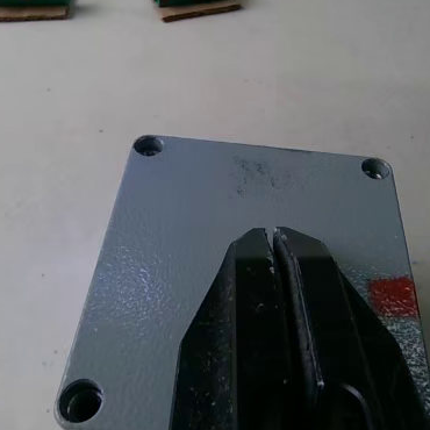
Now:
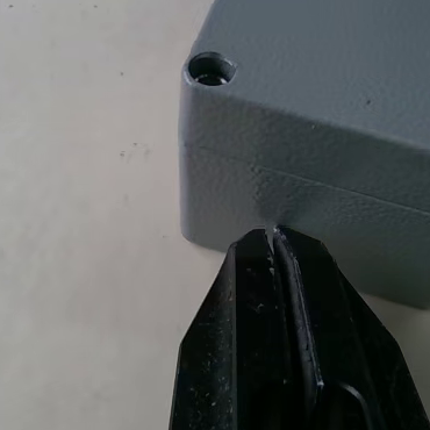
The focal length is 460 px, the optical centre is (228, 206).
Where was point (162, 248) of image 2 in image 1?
out of view
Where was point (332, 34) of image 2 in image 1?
[188, 305]
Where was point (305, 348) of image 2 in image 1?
on the gripper
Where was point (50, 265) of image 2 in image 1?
out of view
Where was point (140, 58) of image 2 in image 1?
[65, 253]
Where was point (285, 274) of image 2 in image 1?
on the gripper
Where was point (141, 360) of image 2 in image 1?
out of view
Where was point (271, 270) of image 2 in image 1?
on the gripper
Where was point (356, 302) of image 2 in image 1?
on the gripper
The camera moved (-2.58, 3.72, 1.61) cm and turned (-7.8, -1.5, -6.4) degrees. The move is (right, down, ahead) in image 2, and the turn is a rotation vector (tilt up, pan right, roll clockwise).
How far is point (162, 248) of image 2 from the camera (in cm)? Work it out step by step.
Same point in image 1: out of view, so can't triangulate
Depth by eye: about 11.9 cm
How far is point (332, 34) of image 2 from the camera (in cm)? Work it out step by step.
Same point in image 1: (188, 305)
Lens distortion: small
Without the rotation = (188, 305) rotated by (7.8, 1.5, 6.4) degrees = (194, 237)
Disparity in y = 237 - 34 = 203 px
Pixels from centre = 237 - 206 = 31 px
Depth = (focal length * move down - pixels from centre * move ahead) / disparity = (460 * 3.72 - 31 * 1.61) / 203 = (1711.2 - 49.91) / 203 = 1661.29 / 203 = 8.2 cm
